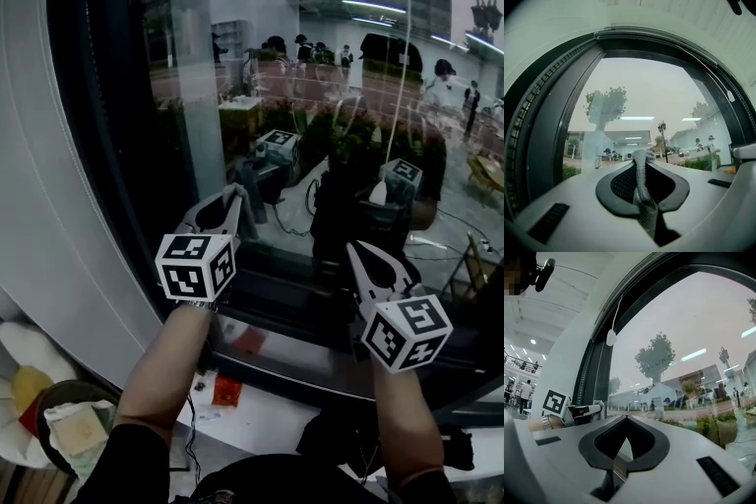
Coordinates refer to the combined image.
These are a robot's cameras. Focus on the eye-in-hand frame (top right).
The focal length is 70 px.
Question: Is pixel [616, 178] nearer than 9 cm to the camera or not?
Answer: Yep.

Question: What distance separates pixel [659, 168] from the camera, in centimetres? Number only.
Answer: 7.2

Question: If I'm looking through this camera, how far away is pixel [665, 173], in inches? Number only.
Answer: 2.4

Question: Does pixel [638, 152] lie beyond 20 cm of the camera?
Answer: Nope.

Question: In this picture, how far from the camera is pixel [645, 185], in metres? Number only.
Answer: 0.083

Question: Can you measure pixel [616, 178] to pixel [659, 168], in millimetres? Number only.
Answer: 46

